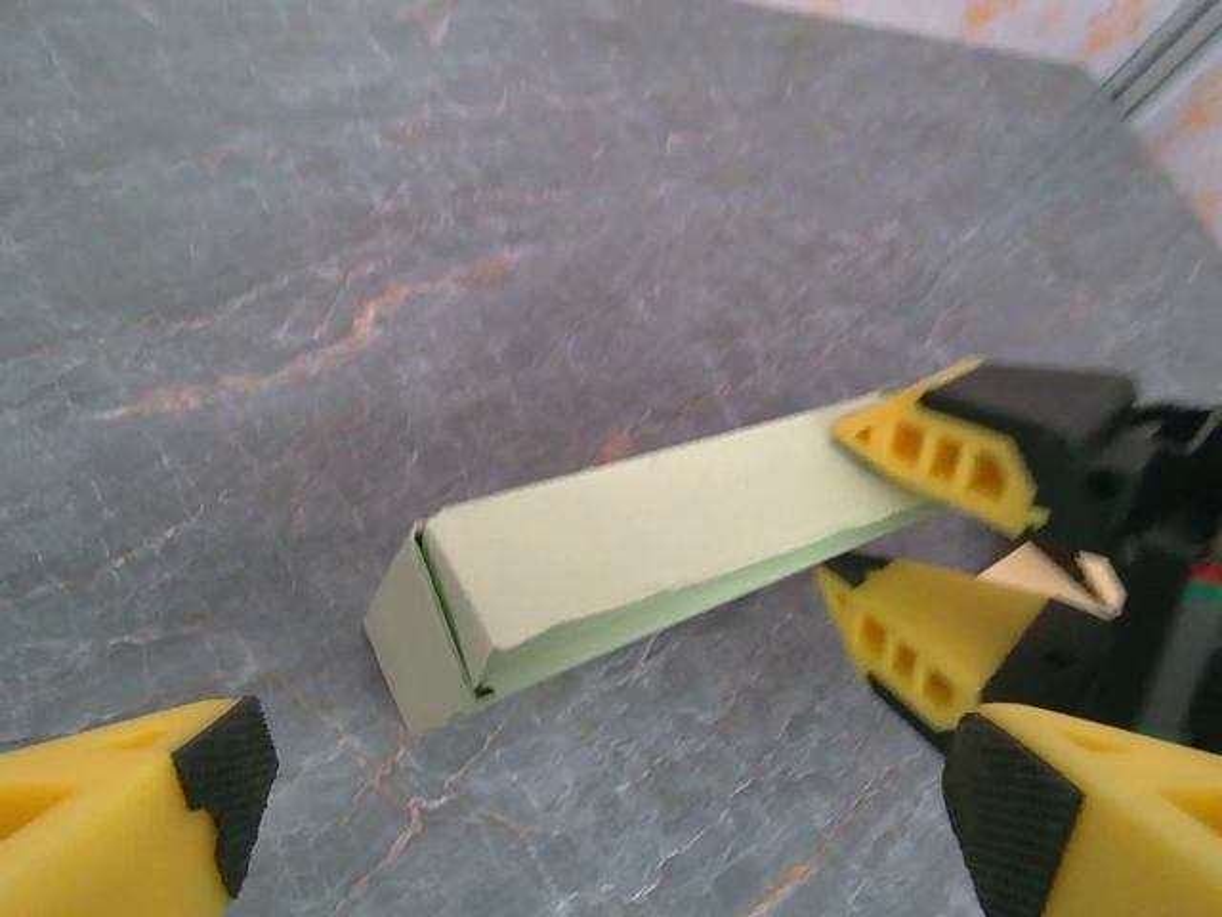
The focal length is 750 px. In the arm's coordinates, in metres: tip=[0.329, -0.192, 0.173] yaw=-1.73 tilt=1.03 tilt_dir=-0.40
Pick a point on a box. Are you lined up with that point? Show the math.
Box: pixel (640, 545)
Going straight down, the gripper lands at: (426, 831)
Gap right in the picture ~ 0.026 m
Gap up in the picture ~ 0.052 m
Picture right, in the arm's axes = (cos(yaw), sin(yaw)) = (cos(-1.73), sin(-1.73)) = (-0.159, -0.987)
Picture up, in the arm's axes = (-sin(yaw), cos(yaw)) = (0.987, -0.159)
Move = gap right * picture right + gap up * picture up = 0.026 * (-0.159, -0.987) + 0.052 * (0.987, -0.159) = (0.047, -0.034) m
Goal = tip + move = (0.329, -0.192) + (0.047, -0.034) = (0.376, -0.226) m
Length of the move = sqrt(0.047**2 + (-0.034)**2) = 0.058 m
Lined up (within 0.02 m)? 0.058 >= 0.02, so no
